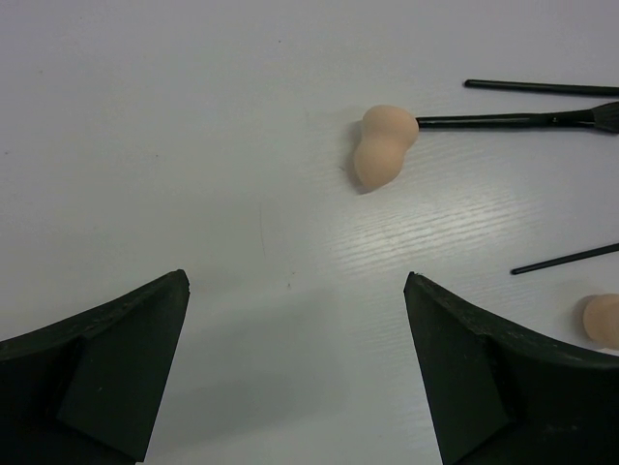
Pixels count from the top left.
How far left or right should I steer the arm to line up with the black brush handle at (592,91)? Right 22.6 cm
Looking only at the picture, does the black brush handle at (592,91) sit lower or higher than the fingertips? Higher
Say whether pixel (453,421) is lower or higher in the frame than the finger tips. Lower
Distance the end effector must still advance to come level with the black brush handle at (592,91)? About 18.9 cm
